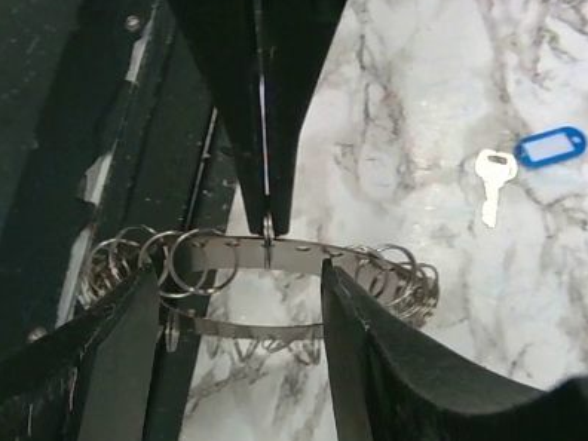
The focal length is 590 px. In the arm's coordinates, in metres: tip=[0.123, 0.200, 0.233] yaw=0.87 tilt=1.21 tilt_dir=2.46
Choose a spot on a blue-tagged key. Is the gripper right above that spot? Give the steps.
Blue-tagged key: at (560, 144)
Where the gripper would land: (281, 356)
Error right in the image ≈ 0.190 m
Error up in the image ≈ 0.133 m
Image right, in the arm's axes = (cos(yaw), sin(yaw)) = (cos(0.87), sin(0.87)) = (0.645, 0.764)
Image up, in the arm's axes = (-sin(yaw), cos(yaw)) = (-0.764, 0.645)
Move = error right × image right + error up × image up = 0.190 × (0.645, 0.764) + 0.133 × (-0.764, 0.645) = (0.021, 0.231) m
Target = tip + move = (0.123, 0.200) + (0.021, 0.231) = (0.144, 0.431) m
Distance to move = √(0.021² + 0.231²) = 0.232 m
Lined up (within 0.02 m)? 0.232 ≥ 0.02, so no
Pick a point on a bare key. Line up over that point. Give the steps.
Bare key: at (498, 170)
Where the gripper would land: (281, 356)
Error right in the image ≈ 0.148 m
Error up in the image ≈ 0.118 m
Image right, in the arm's axes = (cos(yaw), sin(yaw)) = (cos(0.87), sin(0.87)) = (0.645, 0.764)
Image up, in the arm's axes = (-sin(yaw), cos(yaw)) = (-0.764, 0.645)
Move = error right × image right + error up × image up = 0.148 × (0.645, 0.764) + 0.118 × (-0.764, 0.645) = (0.005, 0.189) m
Target = tip + move = (0.123, 0.200) + (0.005, 0.189) = (0.128, 0.389) m
Distance to move = √(0.005² + 0.189²) = 0.189 m
Already lined up (within 0.02 m)? 0.189 ≥ 0.02, so no
